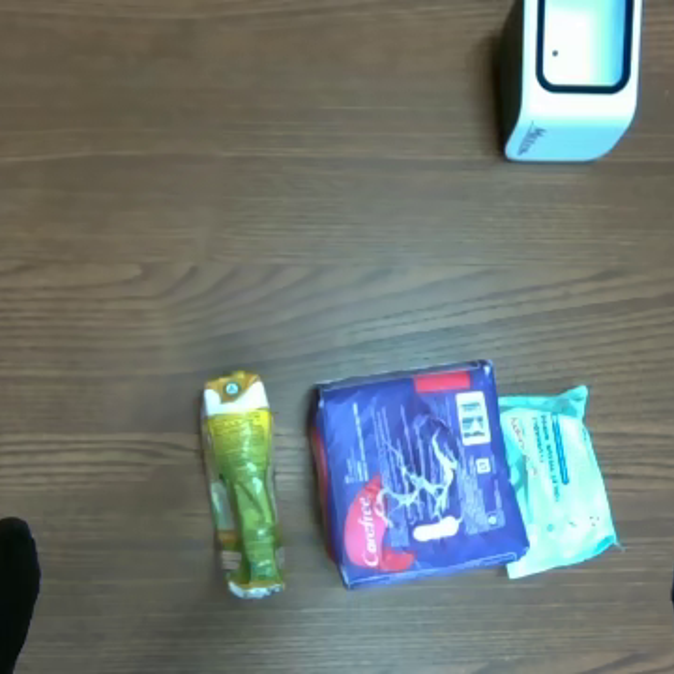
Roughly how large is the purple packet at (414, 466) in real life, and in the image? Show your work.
Physical span ≈ 12.5 cm
Edge pixels: (400, 373), (432, 573)
Span in pixels = √((432 − 400)² + (573 − 373)²) = 203 px
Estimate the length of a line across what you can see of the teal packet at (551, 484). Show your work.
Physical span ≈ 11.4 cm
Edge pixels: (540, 397), (563, 564)
Span in pixels = √((563 − 540)² + (564 − 397)²) = 169 px
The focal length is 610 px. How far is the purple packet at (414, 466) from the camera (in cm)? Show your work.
Distance from the camera = focal length × physical span / span in pixels = 610 × 12.5 / 203 = 37.6 cm
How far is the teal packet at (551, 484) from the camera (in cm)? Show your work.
Distance from the camera = focal length × physical span / span in pixels = 610 × 11.4 / 169 = 41.1 cm
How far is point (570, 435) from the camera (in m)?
0.418
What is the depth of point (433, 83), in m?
0.501
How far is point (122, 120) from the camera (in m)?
0.468
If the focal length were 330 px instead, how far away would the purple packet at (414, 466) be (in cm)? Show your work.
Distance from the camera = focal length × physical span / span in pixels = 330 × 12.5 / 203 = 20.3 cm
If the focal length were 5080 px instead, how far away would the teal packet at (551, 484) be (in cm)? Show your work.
Distance from the camera = focal length × physical span / span in pixels = 5080 × 11.4 / 169 = 342.7 cm
